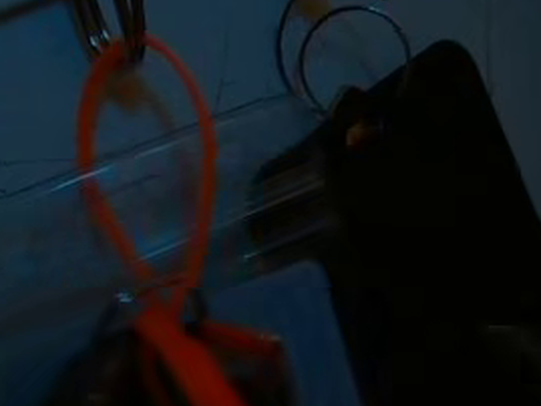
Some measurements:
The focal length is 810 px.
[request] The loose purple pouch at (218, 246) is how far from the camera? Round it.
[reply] not in the image
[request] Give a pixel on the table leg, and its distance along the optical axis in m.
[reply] not in view
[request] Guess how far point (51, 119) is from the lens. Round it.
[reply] approximately 0.13 meters
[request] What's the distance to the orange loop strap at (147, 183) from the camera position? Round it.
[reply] approximately 0.14 meters
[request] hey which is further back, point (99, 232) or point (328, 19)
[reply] point (328, 19)
